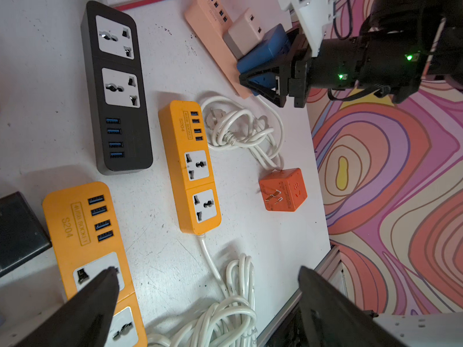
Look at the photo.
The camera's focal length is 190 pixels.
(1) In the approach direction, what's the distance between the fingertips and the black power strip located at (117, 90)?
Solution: 14.5 centimeters
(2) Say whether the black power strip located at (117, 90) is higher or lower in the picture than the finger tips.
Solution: higher
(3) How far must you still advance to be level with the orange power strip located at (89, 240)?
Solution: 6.0 centimeters
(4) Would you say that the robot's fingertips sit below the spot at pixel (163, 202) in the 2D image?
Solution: yes
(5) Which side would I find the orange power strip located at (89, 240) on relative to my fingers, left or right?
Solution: left
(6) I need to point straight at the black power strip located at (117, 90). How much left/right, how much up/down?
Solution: left 8.9 centimeters, up 6.8 centimeters
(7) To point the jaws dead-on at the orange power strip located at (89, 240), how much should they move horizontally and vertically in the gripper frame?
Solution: left 9.9 centimeters, down 3.6 centimeters
